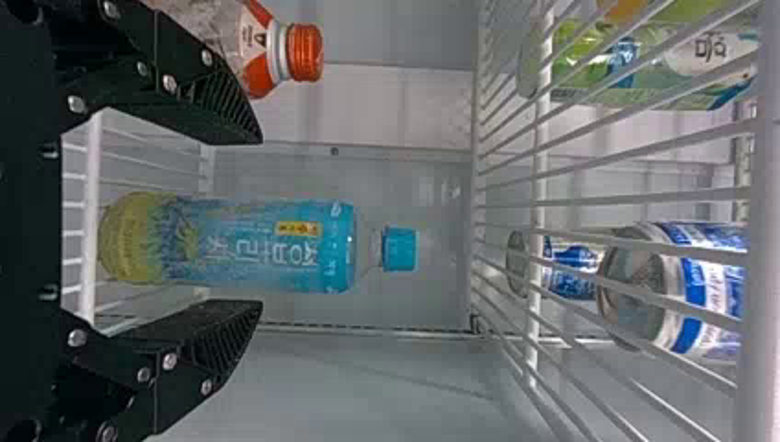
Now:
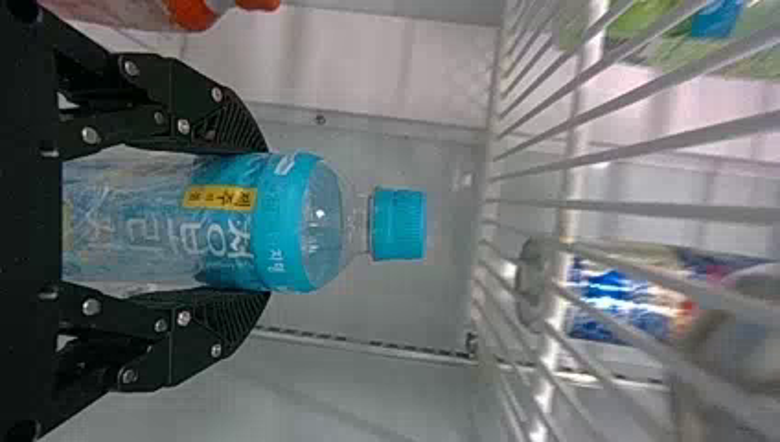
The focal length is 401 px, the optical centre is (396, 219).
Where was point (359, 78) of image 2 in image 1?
[366, 116]
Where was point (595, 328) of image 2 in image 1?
[567, 285]
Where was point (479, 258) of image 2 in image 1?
[474, 253]
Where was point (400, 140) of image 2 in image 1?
[402, 164]
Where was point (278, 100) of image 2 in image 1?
[301, 138]
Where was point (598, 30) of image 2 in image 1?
[546, 92]
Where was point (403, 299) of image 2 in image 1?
[415, 292]
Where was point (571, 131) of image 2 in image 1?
[535, 156]
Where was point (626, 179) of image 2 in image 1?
[582, 181]
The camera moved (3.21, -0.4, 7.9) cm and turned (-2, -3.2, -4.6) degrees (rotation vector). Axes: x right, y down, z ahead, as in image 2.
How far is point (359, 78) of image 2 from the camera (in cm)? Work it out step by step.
Match in image 1: (366, 116)
Lens distortion: small
Without the rotation = (366, 116) rotated by (2, 3.2, 4.6) degrees = (397, 100)
Disparity in x = 397 - 359 = 38 px
Pixels from centre = 397 - 396 = 1 px
Depth = (focal length * move right - pixels from centre * move ahead) / disparity = (401 * 3.21 - 1 * 7.9) / 38 = (1287.21 - 7.9) / 38 = 1279.31 / 38 = 33.7 cm
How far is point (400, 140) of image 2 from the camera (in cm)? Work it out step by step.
Match in image 1: (402, 164)
Lens distortion: small
Without the rotation = (402, 164) rotated by (2, 3.2, 4.6) degrees = (430, 151)
Disparity in x = 430 - 400 = 30 px
Pixels from centre = 430 - 396 = 34 px
Depth = (focal length * move right - pixels from centre * move ahead) / disparity = (401 * 3.21 - 34 * 7.9) / 30 = (1287.21 - 268.6) / 30 = 1018.61 / 30 = 34.0 cm
